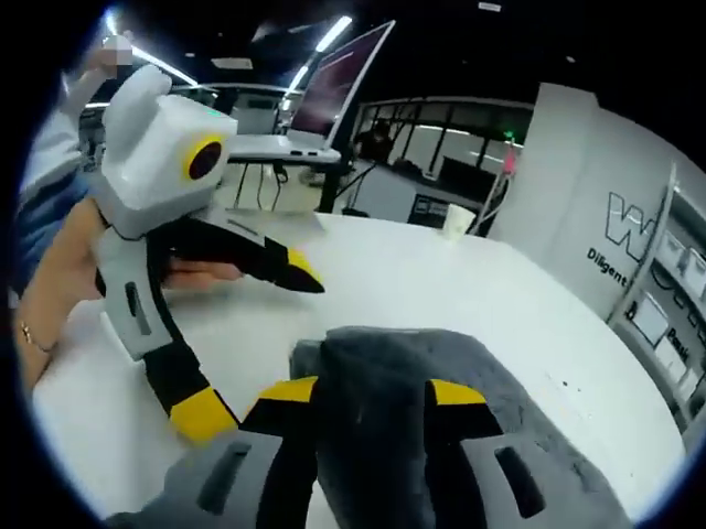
What distance separates the surface at column 557, row 251 from the camera in mm?
That's 1687 mm.
What's the distance from my viewpoint to the surface at column 536, row 303 in mm?
Estimated at 384 mm.
Estimate depth: the surface at column 242, row 213. Give it in mm.
365 mm, roughly.
Which one is deeper in the image, the surface at column 512, row 116 or the surface at column 367, row 427?
The surface at column 512, row 116 sits farther back.
